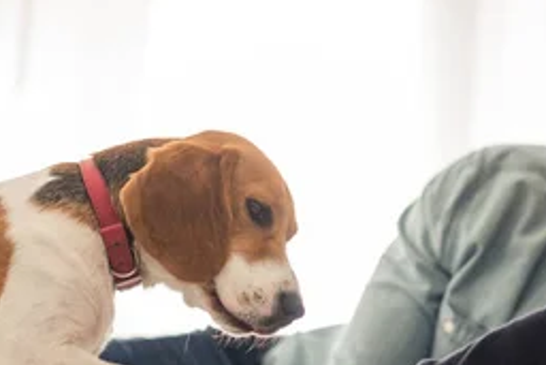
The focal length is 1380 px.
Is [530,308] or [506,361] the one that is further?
[530,308]

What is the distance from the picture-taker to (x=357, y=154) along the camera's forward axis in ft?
11.3

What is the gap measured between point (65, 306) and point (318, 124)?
2.09m

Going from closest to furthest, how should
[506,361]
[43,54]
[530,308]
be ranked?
[506,361] < [530,308] < [43,54]

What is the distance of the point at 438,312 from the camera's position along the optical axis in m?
2.23

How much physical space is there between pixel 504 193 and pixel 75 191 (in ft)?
3.54

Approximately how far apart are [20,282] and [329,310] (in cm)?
202

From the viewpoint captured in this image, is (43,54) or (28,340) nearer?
(28,340)

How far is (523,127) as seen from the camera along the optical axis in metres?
3.52

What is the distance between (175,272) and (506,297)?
0.93 metres

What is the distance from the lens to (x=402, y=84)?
3527 mm

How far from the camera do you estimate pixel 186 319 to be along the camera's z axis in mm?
3116

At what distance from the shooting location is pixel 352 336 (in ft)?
7.15

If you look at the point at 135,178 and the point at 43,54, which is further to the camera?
the point at 43,54

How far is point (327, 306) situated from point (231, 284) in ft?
6.40

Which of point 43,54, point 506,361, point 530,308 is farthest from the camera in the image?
point 43,54

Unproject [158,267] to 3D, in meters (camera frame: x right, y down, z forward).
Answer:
(-0.11, 0.08, 1.36)

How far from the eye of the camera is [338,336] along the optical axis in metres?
2.43

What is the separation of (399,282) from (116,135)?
1108 mm

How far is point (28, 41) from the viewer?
3.15 metres

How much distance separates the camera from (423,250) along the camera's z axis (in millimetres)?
2292

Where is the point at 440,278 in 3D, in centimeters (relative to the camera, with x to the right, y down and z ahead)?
(28, 16, 226)

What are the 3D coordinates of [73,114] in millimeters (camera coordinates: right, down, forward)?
(-445, -152, 3131)
